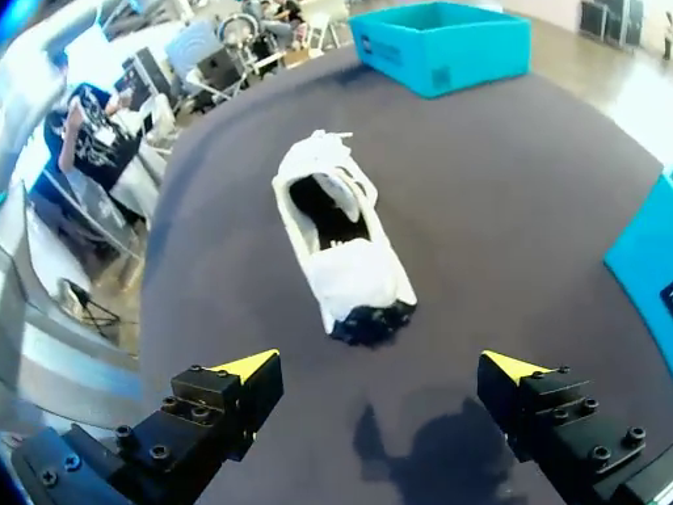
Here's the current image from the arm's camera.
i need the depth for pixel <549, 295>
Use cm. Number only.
21.4
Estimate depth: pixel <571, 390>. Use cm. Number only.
5.2
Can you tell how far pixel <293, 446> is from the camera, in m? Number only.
0.224
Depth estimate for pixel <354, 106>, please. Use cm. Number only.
50.1
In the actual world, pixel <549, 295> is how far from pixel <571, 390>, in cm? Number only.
21.7
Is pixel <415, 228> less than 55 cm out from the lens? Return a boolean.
true
